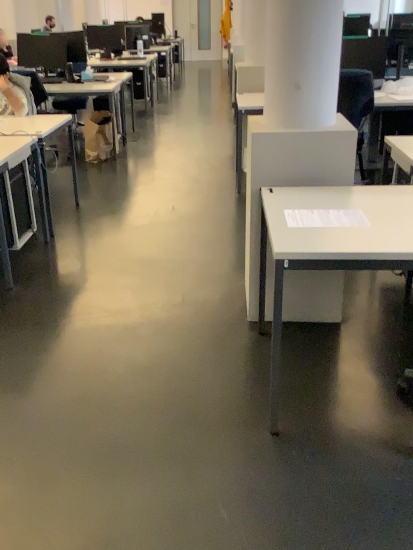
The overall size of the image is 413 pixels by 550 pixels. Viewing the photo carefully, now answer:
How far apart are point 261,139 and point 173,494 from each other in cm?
159

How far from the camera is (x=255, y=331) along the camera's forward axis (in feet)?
9.85

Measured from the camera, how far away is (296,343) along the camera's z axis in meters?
2.97

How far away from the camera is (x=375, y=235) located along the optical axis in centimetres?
221

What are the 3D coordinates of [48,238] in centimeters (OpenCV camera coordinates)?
(-108, -25, 418)

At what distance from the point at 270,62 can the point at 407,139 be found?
1.08 metres

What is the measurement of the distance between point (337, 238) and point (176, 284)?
158 centimetres

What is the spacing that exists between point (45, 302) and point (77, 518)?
165 cm

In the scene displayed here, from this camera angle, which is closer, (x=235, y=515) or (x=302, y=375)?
(x=235, y=515)

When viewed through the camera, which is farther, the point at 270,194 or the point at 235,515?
the point at 270,194

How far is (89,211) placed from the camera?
4.94 m

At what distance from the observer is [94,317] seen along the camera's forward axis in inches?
127

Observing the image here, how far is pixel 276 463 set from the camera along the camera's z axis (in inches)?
86.1

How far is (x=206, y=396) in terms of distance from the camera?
2578 mm

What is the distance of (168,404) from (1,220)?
1729 mm

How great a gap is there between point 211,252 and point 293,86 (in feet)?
4.89

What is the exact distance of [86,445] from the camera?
7.47 ft

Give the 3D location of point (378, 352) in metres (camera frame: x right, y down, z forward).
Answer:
(0.78, 0.35, 2.87)

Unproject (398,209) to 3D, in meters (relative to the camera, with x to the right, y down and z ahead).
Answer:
(0.76, -0.26, 2.47)

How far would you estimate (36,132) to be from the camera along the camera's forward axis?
13.7 feet
